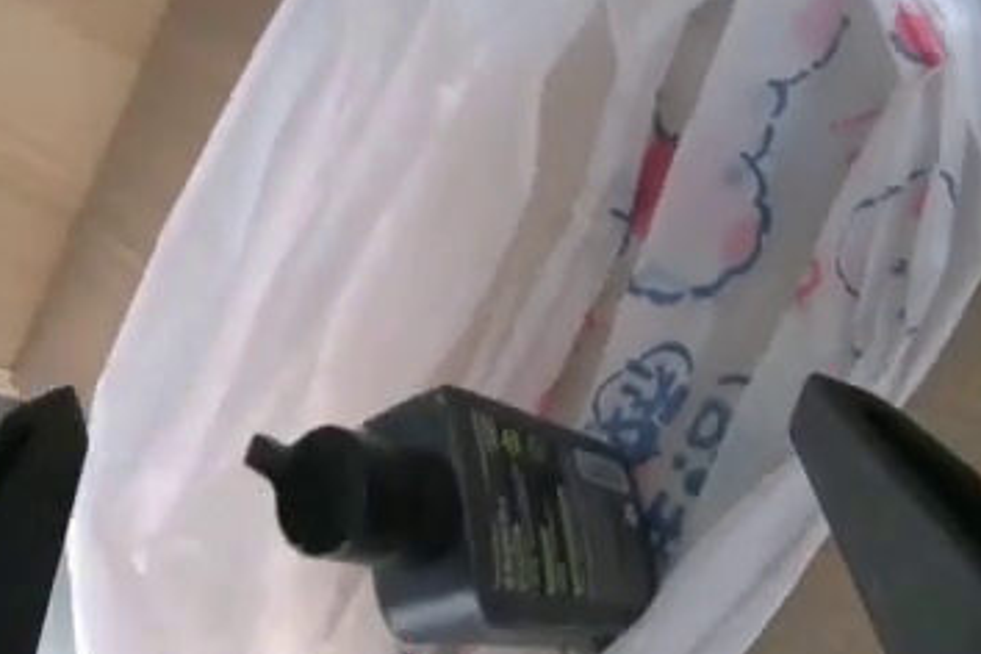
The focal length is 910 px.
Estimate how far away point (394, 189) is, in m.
0.290
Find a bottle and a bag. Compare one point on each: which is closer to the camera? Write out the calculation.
Bottle: pixel (469, 500), depth ~ 21.8 cm
Bag: pixel (533, 239), depth ~ 33.2 cm
Comparison: 21.8 < 33.2
Closer to the camera: bottle
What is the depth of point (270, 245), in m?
0.271
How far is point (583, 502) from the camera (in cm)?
26.2
